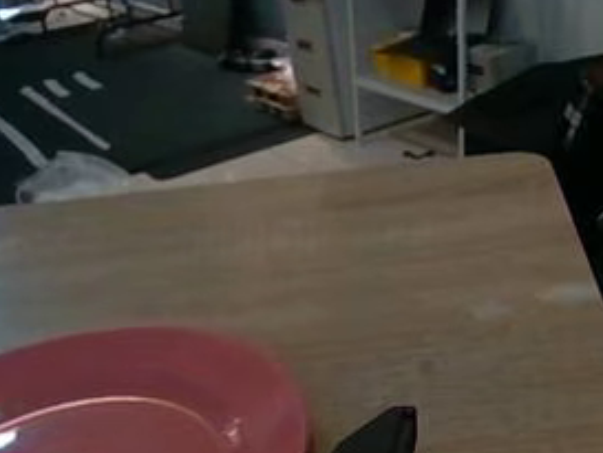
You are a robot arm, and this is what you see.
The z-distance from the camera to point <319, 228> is 22 in.
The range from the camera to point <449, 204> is 22 in.
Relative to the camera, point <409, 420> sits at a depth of 4 in.
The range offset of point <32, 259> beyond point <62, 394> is 7 in.
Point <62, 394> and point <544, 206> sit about 12 in from each other.
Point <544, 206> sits 21 in from the camera.
